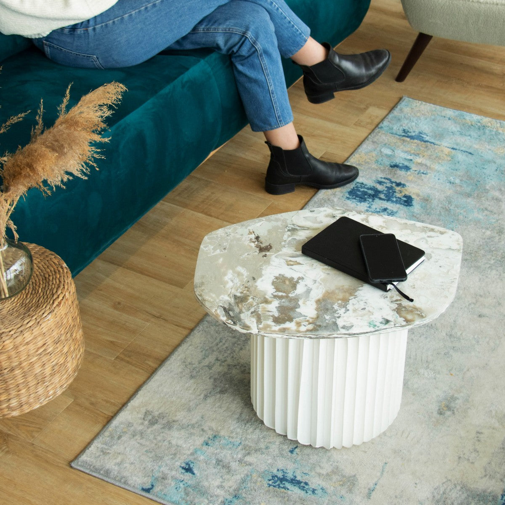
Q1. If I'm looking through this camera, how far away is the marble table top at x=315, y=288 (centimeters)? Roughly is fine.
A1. around 183 centimeters

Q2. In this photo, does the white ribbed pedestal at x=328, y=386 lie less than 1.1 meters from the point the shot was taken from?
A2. no

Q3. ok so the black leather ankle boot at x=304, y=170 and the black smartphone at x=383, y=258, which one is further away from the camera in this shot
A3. the black leather ankle boot

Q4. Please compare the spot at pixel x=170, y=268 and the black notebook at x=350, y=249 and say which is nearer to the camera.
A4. the black notebook at x=350, y=249

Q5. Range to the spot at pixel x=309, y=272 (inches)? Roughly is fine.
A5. around 73 inches

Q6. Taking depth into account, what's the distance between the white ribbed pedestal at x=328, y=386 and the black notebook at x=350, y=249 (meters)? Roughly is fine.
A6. around 0.26 meters

